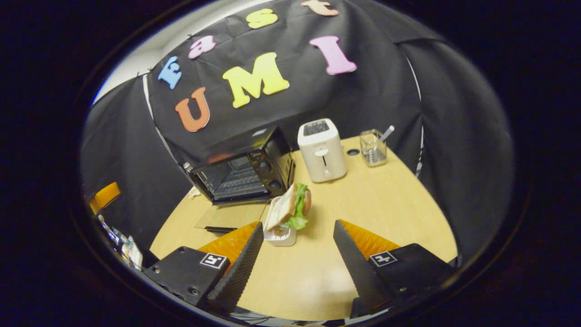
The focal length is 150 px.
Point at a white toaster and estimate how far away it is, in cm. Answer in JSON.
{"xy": [317, 140], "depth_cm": 40.4}
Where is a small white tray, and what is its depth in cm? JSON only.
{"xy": [279, 241], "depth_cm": 27.8}
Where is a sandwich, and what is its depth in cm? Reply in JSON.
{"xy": [291, 208], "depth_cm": 25.0}
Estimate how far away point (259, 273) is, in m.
0.24
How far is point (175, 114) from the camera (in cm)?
81.3
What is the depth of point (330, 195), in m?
0.41
